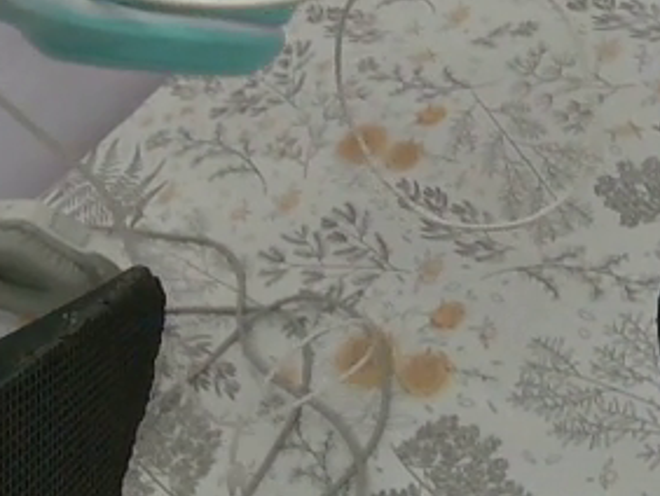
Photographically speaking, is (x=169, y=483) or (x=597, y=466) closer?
(x=597, y=466)

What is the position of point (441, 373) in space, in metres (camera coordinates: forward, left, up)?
(0.524, -0.064, -0.070)

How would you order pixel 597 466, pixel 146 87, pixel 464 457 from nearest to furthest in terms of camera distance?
1. pixel 597 466
2. pixel 464 457
3. pixel 146 87

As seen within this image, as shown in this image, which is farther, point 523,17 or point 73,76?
point 73,76

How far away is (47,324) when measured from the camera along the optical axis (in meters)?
0.120

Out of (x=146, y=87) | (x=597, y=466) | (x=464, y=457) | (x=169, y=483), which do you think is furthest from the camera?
(x=146, y=87)

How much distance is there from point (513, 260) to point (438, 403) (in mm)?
98

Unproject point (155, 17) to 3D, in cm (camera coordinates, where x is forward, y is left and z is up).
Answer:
(21.0, 3.9, 5.3)

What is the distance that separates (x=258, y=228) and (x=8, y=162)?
0.285 m

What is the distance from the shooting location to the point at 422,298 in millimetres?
561

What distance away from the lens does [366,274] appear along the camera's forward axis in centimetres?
59.3

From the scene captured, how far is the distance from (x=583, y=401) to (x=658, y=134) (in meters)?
0.184

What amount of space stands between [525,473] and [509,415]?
0.034 meters

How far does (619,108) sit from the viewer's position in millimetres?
581

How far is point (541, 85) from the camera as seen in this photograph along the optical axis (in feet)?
2.047

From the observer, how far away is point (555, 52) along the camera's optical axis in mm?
639

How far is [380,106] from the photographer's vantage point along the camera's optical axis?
685 millimetres

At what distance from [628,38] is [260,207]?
28.7cm

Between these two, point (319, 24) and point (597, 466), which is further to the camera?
point (319, 24)

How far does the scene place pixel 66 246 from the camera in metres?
0.626

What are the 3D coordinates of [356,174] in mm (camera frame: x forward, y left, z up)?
(652, -20, 53)

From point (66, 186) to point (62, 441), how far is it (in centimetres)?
71.5

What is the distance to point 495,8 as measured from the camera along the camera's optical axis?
69.7 cm
